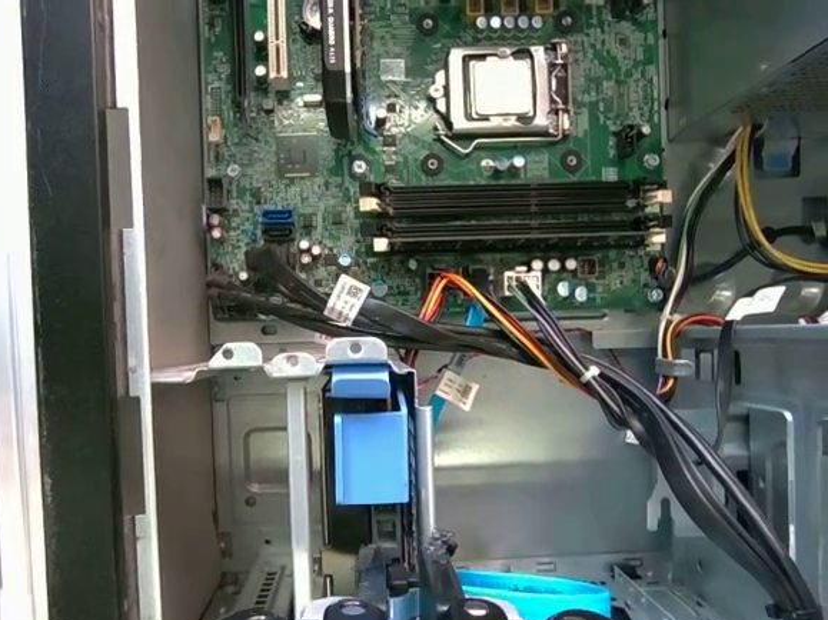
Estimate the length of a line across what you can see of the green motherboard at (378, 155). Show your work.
Actual size ≈ 24.4 cm
Opposite edges: (206, 155), (661, 155)
Size in pixels = 661 - 206 = 455 px
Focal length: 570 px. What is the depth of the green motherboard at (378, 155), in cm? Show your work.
Distance from the camera = focal length × actual size / size in pixels = 570 × 24.4 / 455 = 30.6 cm
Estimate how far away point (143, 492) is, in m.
0.151
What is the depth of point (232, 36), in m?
0.297
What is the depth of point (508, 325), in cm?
25.3
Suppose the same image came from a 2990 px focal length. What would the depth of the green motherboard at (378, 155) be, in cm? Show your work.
Distance from the camera = focal length × actual size / size in pixels = 2990 × 24.4 / 455 = 160.3 cm
